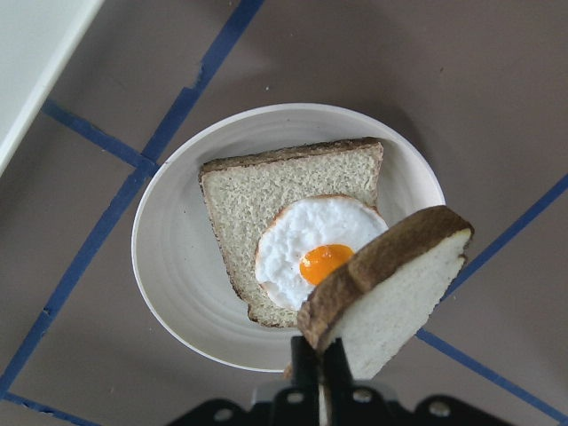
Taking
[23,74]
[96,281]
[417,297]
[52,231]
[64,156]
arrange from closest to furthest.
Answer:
1. [417,297]
2. [23,74]
3. [64,156]
4. [52,231]
5. [96,281]

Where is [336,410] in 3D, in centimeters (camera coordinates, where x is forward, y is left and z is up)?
(10.9, -1.4, -5.2)

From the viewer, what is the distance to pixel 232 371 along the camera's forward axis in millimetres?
337

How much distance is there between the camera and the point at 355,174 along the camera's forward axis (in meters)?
0.24

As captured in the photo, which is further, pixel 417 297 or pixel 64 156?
pixel 64 156

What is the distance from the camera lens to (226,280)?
0.29 meters

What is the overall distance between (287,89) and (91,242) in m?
0.16

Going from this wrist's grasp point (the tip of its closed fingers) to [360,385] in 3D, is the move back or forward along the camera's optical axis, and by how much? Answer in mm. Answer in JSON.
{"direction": "back", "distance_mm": 44}

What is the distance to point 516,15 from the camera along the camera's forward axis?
0.23 m

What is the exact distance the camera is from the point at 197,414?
10.5 centimetres

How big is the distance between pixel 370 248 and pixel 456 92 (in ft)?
0.48

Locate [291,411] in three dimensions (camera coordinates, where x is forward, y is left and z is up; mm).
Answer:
(107, -1, -51)

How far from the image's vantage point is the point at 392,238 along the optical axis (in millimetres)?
152

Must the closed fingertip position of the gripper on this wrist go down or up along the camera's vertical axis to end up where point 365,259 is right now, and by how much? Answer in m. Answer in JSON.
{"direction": "up", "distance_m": 0.041}

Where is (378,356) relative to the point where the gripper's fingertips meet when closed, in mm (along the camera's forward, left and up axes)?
(27, -30, -7)

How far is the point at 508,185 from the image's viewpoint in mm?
280

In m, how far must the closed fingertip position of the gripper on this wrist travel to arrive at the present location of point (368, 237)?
0.11

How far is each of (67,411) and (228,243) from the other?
8.80 inches

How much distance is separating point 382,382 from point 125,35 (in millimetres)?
323

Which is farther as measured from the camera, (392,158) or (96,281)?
(96,281)

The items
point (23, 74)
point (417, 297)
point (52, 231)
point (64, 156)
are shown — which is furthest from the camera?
point (52, 231)

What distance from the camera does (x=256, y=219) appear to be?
251 mm

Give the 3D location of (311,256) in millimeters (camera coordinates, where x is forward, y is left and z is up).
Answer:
(254, -16, -27)

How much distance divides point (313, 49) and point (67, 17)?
0.419ft

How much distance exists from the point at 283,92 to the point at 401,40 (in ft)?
0.23

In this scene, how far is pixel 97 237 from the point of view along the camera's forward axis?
0.27 meters

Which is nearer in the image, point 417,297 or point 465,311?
point 417,297
